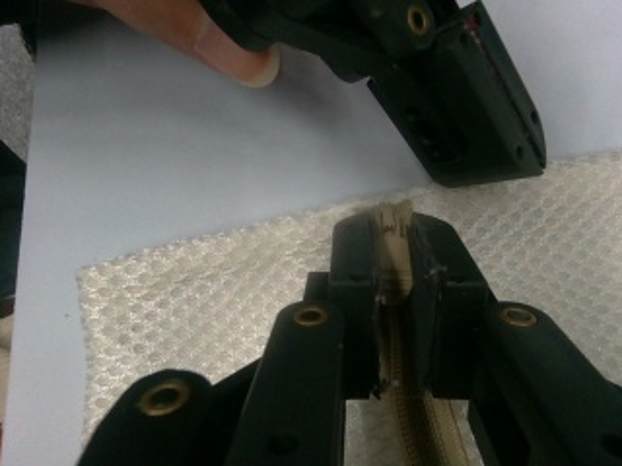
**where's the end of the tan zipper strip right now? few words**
between the gripper's jaws

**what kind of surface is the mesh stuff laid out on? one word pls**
Table

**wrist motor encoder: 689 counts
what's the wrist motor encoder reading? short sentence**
The wrist motor encoder reads 689 counts.

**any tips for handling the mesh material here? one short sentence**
Keep it flat and pull gently so the mesh doesn't bunch or snag.

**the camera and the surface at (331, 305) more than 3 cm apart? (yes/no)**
Yes.

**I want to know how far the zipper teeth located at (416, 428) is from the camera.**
About 8.2 cm.

